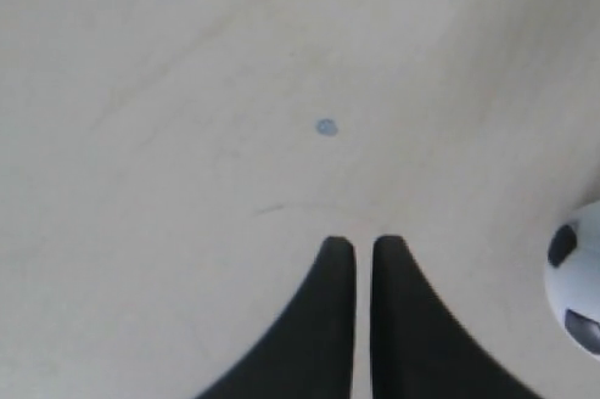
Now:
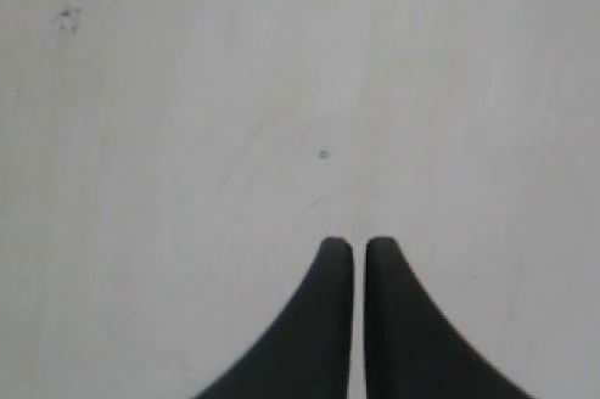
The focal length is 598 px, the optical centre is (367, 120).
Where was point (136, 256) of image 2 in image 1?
out of view
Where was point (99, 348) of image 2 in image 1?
out of view
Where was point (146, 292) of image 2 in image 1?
out of view
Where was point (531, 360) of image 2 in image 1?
out of view
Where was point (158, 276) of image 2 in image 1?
out of view
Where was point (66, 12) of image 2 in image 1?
out of view
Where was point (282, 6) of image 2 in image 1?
out of view
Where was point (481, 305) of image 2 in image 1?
out of view
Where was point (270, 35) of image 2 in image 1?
out of view
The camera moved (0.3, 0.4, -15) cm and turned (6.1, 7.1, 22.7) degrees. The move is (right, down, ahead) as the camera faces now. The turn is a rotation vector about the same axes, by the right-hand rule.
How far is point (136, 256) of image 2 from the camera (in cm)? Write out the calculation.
In image 1: out of view, so can't triangulate
Depth by eye: about 27.8 cm
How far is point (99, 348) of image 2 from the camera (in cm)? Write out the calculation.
In image 1: out of view, so can't triangulate
Depth by eye: about 27.9 cm
